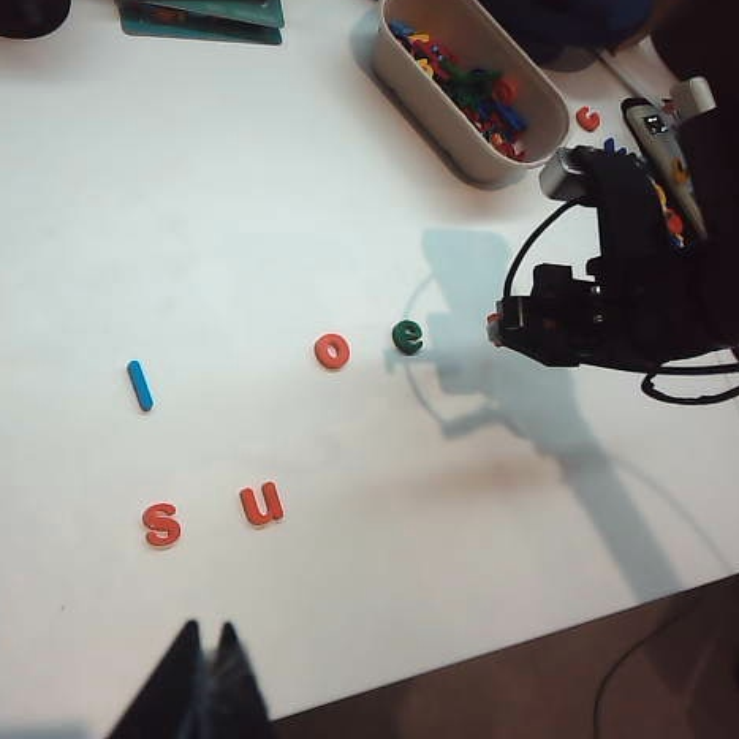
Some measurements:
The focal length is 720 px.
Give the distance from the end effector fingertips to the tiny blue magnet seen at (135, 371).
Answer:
13.9 inches
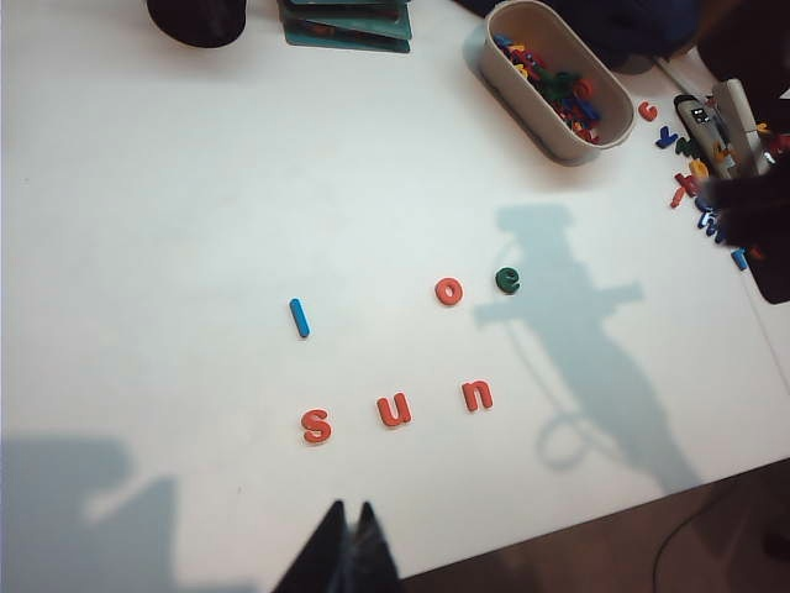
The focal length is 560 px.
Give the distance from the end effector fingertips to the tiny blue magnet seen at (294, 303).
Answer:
14.0 inches
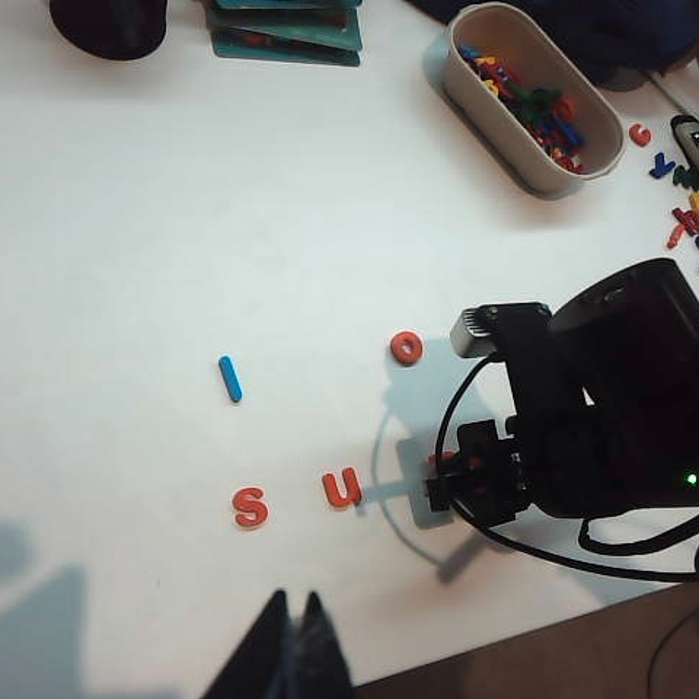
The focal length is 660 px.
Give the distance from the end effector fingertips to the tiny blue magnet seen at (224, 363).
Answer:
13.9 inches
